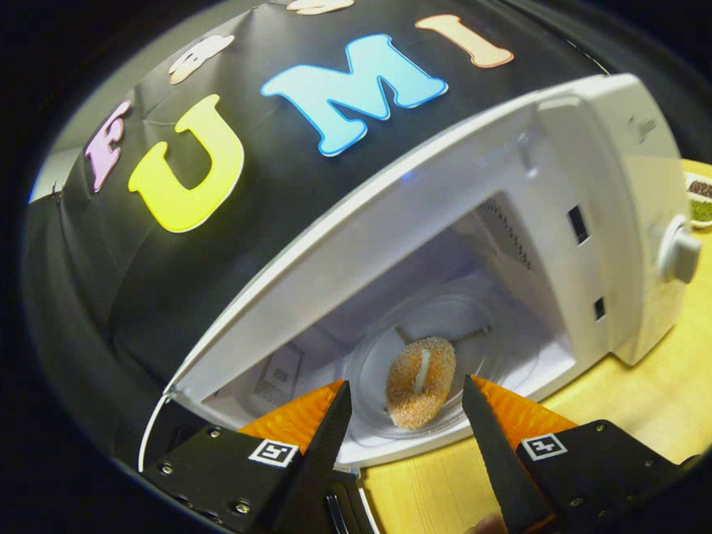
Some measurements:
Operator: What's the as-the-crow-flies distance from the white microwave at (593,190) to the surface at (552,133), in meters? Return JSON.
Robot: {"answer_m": 0.037}
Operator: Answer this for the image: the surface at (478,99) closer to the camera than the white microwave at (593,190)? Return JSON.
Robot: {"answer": false}
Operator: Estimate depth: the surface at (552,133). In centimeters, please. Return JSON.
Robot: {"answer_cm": 7.4}
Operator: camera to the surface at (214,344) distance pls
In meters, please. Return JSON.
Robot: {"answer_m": 0.131}
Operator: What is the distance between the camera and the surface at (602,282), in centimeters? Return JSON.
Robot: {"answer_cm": 10.6}
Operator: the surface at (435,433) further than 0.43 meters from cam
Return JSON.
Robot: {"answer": false}
